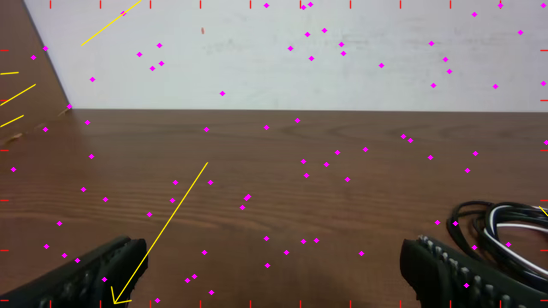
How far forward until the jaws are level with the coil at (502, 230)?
About 0.172 m
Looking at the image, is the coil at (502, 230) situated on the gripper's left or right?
Right
